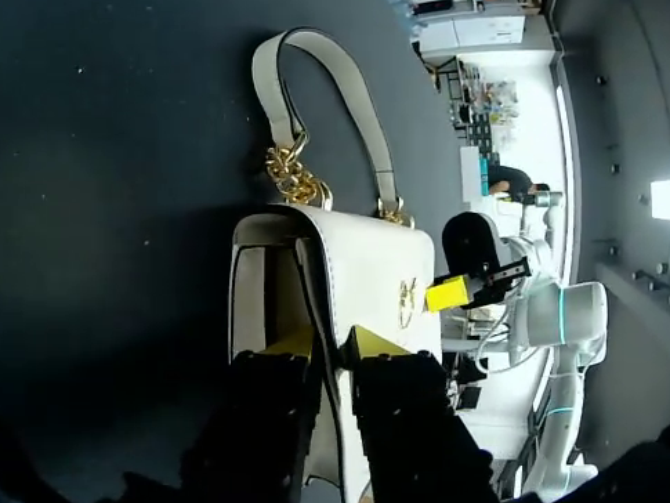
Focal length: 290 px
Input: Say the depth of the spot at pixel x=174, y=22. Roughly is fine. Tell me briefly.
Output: The distance from the camera to the spot at pixel x=174, y=22 is 7 cm.
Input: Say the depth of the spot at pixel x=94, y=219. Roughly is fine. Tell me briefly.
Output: The distance from the camera to the spot at pixel x=94, y=219 is 6 cm.
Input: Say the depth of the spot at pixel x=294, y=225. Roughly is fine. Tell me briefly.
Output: The distance from the camera to the spot at pixel x=294, y=225 is 11 cm.
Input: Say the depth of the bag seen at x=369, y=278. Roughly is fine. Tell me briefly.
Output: The distance from the camera to the bag seen at x=369, y=278 is 13 cm.
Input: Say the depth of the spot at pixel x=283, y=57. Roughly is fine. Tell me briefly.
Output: The distance from the camera to the spot at pixel x=283, y=57 is 14 cm.
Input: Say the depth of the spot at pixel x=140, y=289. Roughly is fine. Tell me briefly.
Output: The distance from the camera to the spot at pixel x=140, y=289 is 8 cm.
